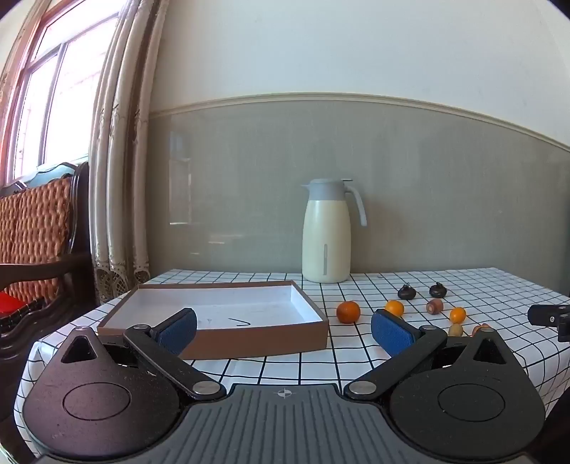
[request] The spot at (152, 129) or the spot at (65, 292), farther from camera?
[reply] The spot at (152, 129).
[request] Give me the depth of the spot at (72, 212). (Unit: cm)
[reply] 71.7 cm.
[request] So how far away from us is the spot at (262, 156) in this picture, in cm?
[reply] 79.8 cm.
